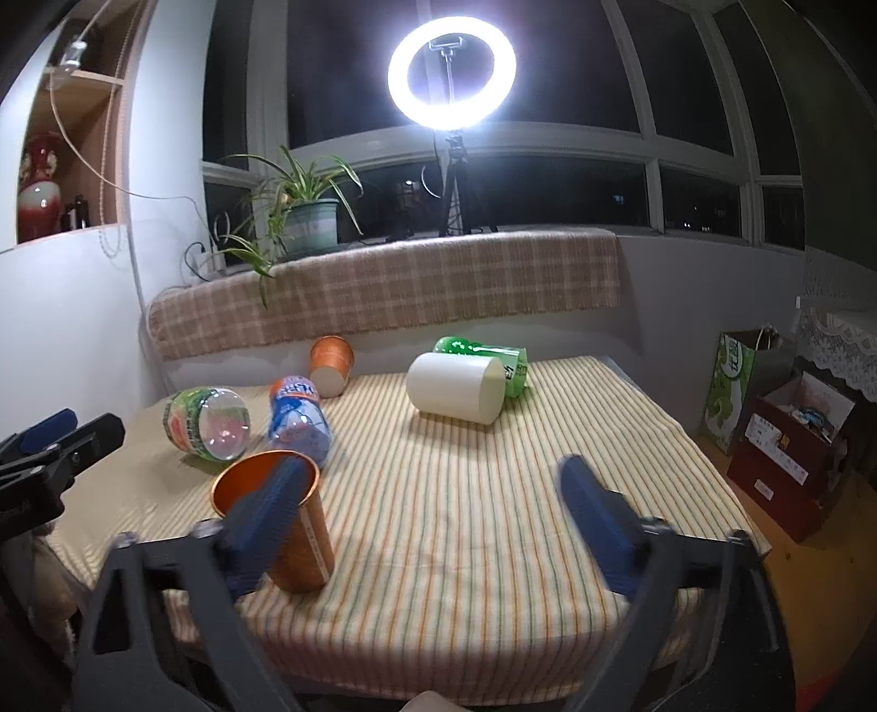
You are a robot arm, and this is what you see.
Input: If something is placed just left of the orange paper cup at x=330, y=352 in the picture, is it on the side of the orange paper cup that faces the green bottle at x=513, y=359? Answer in JSON.
Output: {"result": "no"}
Input: Which way do you tap the orange paper cup, right or left in this view, to close the gap between it and the green bottle at x=513, y=359? Answer in JSON.
Output: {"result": "right"}
